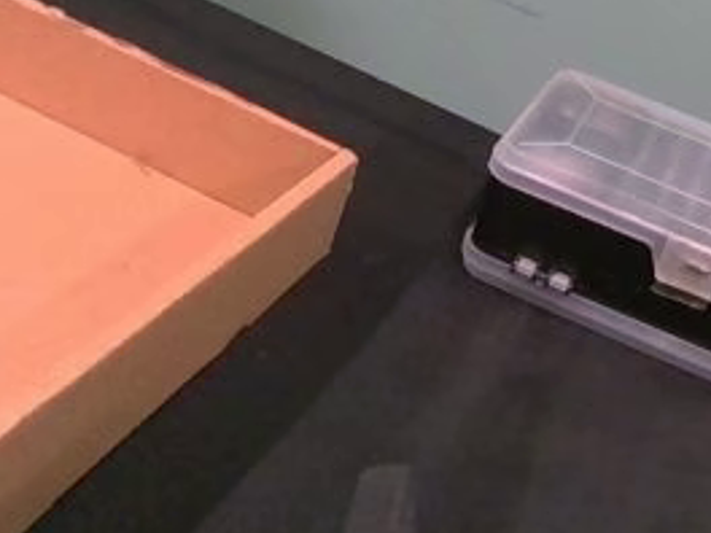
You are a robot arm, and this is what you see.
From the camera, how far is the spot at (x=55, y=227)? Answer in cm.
Roughly 34 centimetres from the viewpoint.
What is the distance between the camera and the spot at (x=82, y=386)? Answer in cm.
25 centimetres or so.
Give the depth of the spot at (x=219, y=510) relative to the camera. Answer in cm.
Maybe 28 centimetres.
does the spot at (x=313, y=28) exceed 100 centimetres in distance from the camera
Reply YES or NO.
NO
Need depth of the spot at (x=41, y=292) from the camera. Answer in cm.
Approximately 32 centimetres.
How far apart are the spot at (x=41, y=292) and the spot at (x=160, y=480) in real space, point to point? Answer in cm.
About 7 centimetres, straight-line.
